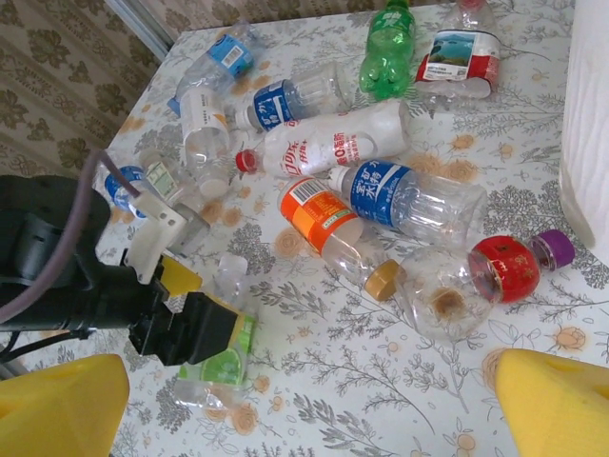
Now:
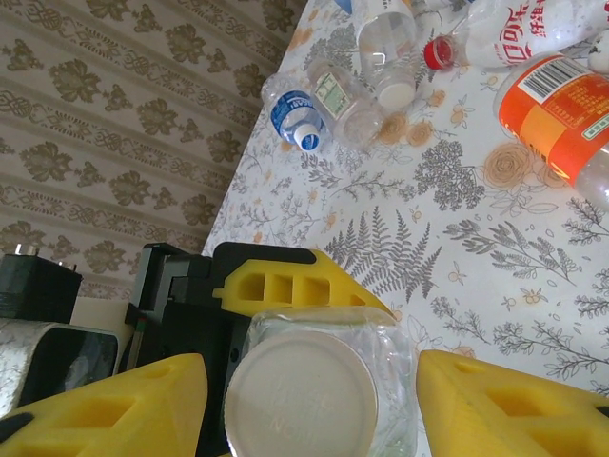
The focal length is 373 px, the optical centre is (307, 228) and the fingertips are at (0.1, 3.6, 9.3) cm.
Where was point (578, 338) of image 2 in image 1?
[329, 355]
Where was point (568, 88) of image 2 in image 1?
[315, 198]
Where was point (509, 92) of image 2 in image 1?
[285, 196]
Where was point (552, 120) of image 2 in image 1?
[307, 216]
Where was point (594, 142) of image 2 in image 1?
[327, 230]
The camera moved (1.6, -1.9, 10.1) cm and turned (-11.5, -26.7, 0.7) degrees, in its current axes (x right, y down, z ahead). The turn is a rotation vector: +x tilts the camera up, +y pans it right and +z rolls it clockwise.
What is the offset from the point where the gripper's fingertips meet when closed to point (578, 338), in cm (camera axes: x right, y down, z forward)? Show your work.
Same point in image 1: (329, 355)
Lens distortion: too large to triangulate
Depth by eye ≈ 24.1 cm
Right of the camera ≈ 17.8 cm
Down from the camera ≈ 7.2 cm
Offset = (right, down, depth) - fingertips = (17.8, 7.2, 24.1) - (0.1, 3.6, 9.3) = (17.7, 3.6, 14.8) cm
Would the fingertips close on that exact spot? no
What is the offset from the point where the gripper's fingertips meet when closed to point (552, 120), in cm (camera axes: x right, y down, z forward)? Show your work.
Same point in image 1: (307, 216)
Lens distortion: small
With the camera's turn undone = (307, 216) rotated by (11.5, 26.7, -0.7) degrees = (497, 131)
Parallax in x = 497 - 552 = -55 px
Pixels from centre = 497 - 307 = 190 px
Depth = (focal length * move right - pixels from centre * move ahead) / parallax = (373 * 1.6 - 190 * 10.1) / (-55) = (596.8 - 1919) / (-55) = -1322.2 / (-55) = 24.0 cm
Right of the camera ≈ 16.0 cm
Down from the camera ≈ -7.0 cm
Offset = (right, down, depth) - fingertips = (16.0, -7.0, 24.0) - (0.1, 3.6, 9.3) = (15.9, -10.6, 14.7) cm
Would the fingertips close on that exact spot? no
